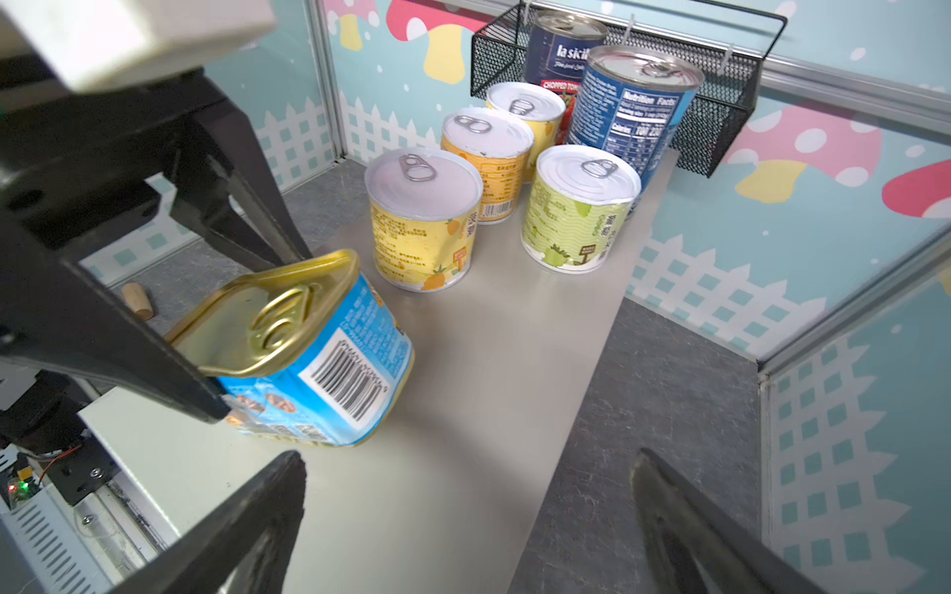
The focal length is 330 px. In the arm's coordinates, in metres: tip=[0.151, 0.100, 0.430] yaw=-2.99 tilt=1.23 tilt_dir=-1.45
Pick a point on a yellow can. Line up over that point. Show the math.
Yellow can: pixel (424, 184)
Going straight down, the gripper lands at: (446, 529)
Offset right in the image ≈ -0.025 m
Offset up in the image ≈ 0.161 m
Image right, in the arm's axes = (cos(yaw), sin(yaw)) = (cos(-2.99), sin(-2.99)) = (-0.989, -0.151)
Image up, in the arm's axes = (-sin(yaw), cos(yaw)) = (0.151, -0.989)
Move = offset right · image right + offset up · image up = -0.025 · (-0.989, -0.151) + 0.161 · (0.151, -0.989) = (0.049, -0.155) m
Target = tip + move = (0.151, 0.100) + (0.049, -0.155) = (0.200, -0.055) m
Length of the move = √(0.049² + (-0.155)²) = 0.163 m
Lined up before moving (within 0.02 m)? 0.163 ≥ 0.02, so no
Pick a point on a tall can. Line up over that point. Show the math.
Tall can: pixel (483, 134)
Going straight down, the gripper lands at: (446, 529)
Offset right in the image ≈ 0.015 m
Offset up in the image ≈ 0.233 m
Image right, in the arm's axes = (cos(yaw), sin(yaw)) = (cos(-2.99), sin(-2.99)) = (-0.989, -0.151)
Image up, in the arm's axes = (-sin(yaw), cos(yaw)) = (0.151, -0.989)
Move = offset right · image right + offset up · image up = 0.015 · (-0.989, -0.151) + 0.233 · (0.151, -0.989) = (0.020, -0.233) m
Target = tip + move = (0.151, 0.100) + (0.020, -0.233) = (0.171, -0.133) m
Length of the move = √(0.020² + (-0.233)²) = 0.234 m
Lined up before moving (within 0.02 m)? 0.234 ≥ 0.02, so no
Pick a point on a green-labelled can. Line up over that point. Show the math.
Green-labelled can: pixel (586, 188)
Going straight down, the gripper lands at: (446, 529)
Offset right in the image ≈ 0.085 m
Offset up in the image ≈ 0.174 m
Image right, in the arm's axes = (cos(yaw), sin(yaw)) = (cos(-2.99), sin(-2.99)) = (-0.989, -0.151)
Image up, in the arm's axes = (-sin(yaw), cos(yaw)) = (0.151, -0.989)
Move = offset right · image right + offset up · image up = 0.085 · (-0.989, -0.151) + 0.174 · (0.151, -0.989) = (-0.058, -0.185) m
Target = tip + move = (0.151, 0.100) + (-0.058, -0.185) = (0.093, -0.085) m
Length of the move = √((-0.058)² + (-0.185)²) = 0.194 m
Lined up before moving (within 0.02 m)? 0.194 ≥ 0.02, so no
